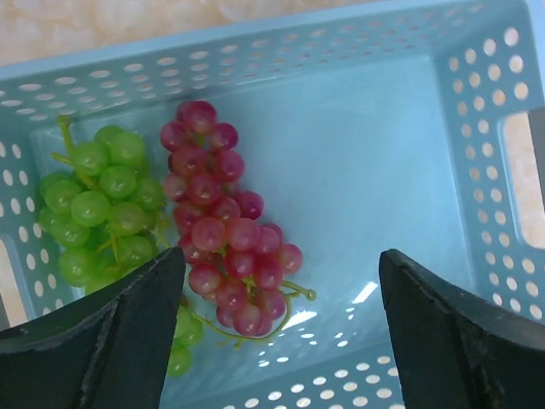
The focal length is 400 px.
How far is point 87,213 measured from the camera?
0.674 ft

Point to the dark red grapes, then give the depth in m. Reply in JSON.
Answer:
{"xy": [219, 218], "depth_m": 0.219}

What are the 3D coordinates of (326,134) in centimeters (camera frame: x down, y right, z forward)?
(-4.7, 3.6, 26.8)

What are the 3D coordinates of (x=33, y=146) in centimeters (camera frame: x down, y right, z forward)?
(-3.3, -13.8, 23.2)

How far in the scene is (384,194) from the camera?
0.276 meters

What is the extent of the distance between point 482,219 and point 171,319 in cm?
22.2

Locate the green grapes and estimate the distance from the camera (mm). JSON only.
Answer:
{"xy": [101, 203], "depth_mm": 210}

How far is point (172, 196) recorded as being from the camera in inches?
8.85

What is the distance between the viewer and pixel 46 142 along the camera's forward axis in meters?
0.235

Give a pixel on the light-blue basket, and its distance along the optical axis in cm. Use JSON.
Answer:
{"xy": [492, 146], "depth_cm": 24.5}

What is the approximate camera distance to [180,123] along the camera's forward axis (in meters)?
0.229

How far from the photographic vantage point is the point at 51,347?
0.218 ft

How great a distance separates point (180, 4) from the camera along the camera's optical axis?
252 mm

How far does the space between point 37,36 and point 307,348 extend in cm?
25.8

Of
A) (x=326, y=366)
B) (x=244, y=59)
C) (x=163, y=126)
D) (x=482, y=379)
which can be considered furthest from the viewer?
(x=326, y=366)

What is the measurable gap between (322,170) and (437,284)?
169 mm

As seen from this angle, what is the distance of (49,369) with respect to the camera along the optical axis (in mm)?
66

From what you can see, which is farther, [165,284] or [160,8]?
[160,8]

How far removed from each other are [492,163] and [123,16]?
24.6 centimetres

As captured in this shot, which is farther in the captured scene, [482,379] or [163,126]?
[163,126]
